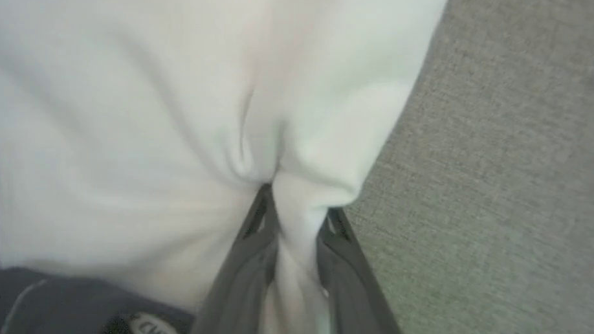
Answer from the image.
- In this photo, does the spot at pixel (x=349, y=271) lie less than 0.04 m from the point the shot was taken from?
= No
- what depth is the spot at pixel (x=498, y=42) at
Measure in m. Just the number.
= 0.110
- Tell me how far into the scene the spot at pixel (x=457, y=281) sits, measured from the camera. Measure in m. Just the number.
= 0.108
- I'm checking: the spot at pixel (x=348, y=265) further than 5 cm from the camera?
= Yes
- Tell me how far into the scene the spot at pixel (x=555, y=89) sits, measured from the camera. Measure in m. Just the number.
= 0.109
